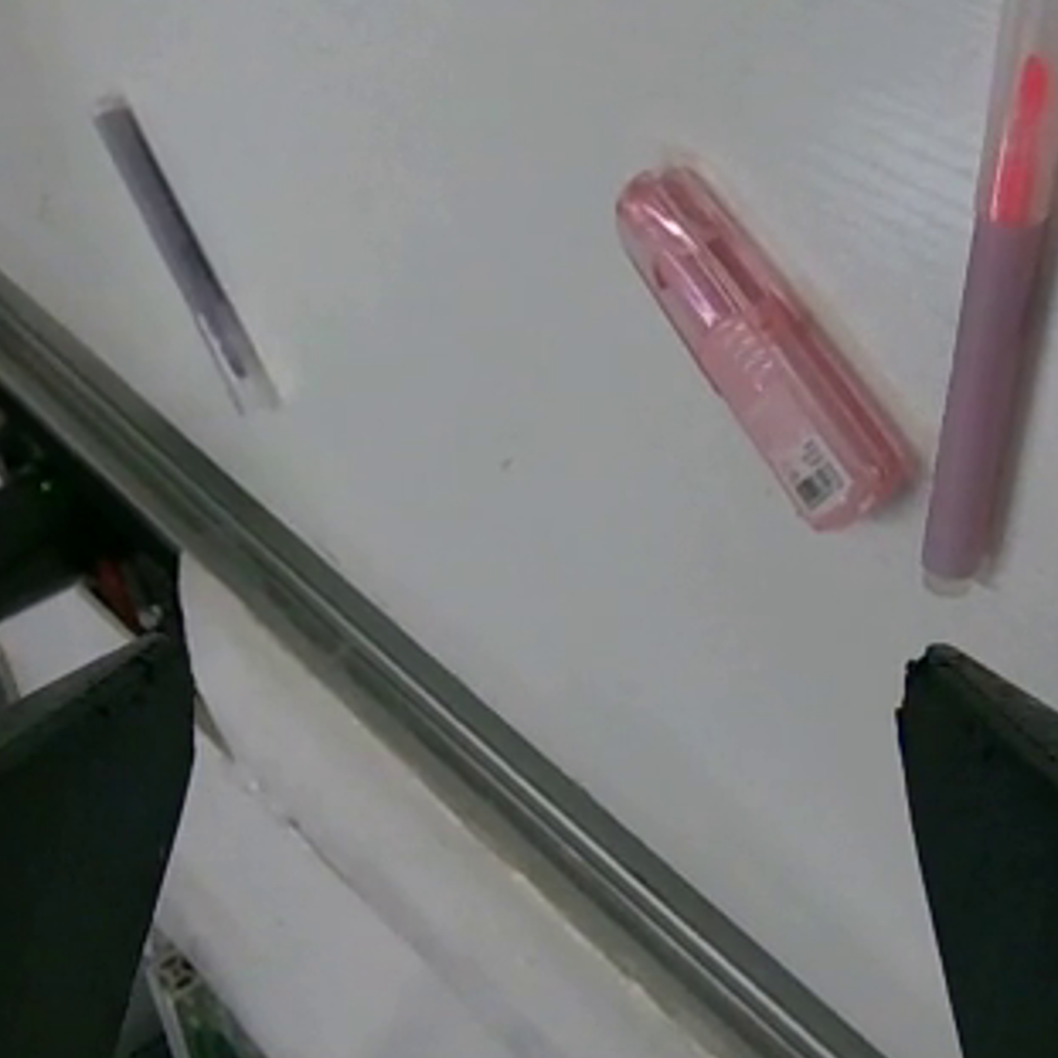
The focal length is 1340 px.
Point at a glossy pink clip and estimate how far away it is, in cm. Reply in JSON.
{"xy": [841, 457], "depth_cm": 26.6}
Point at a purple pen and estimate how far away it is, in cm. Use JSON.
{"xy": [1052, 11], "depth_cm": 20.3}
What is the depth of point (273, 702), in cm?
59.1
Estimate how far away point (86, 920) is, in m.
0.118
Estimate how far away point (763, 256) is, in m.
0.274
